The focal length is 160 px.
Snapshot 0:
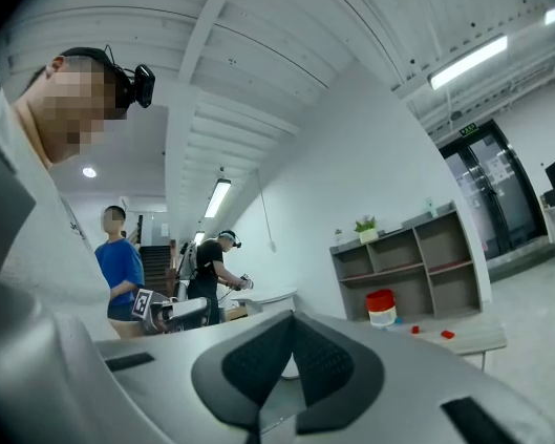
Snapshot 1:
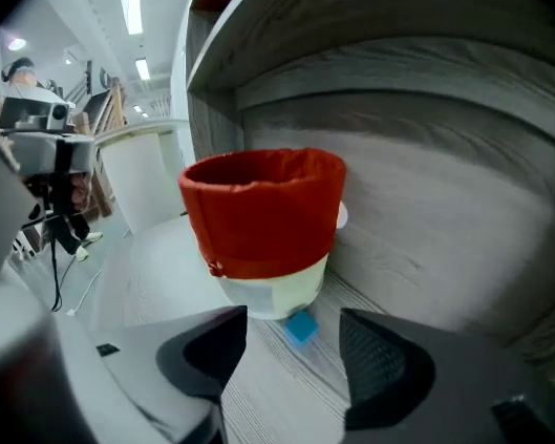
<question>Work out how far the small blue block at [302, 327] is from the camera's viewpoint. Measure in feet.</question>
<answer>0.5</answer>
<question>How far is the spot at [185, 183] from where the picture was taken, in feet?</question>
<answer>0.4</answer>
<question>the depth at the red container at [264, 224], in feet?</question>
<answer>0.4</answer>
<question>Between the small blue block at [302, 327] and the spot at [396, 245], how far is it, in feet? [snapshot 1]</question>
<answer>0.5</answer>
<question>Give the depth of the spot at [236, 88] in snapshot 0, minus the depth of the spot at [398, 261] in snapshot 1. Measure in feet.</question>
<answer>3.4</answer>
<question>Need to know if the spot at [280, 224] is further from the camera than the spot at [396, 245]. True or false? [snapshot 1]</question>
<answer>false</answer>
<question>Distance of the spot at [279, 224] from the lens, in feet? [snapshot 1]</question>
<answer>0.4</answer>
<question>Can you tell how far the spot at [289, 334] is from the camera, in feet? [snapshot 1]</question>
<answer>0.6</answer>
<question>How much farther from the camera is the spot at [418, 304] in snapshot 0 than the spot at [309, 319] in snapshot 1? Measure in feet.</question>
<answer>1.7</answer>
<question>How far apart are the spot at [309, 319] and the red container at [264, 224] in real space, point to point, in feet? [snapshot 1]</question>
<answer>0.5</answer>
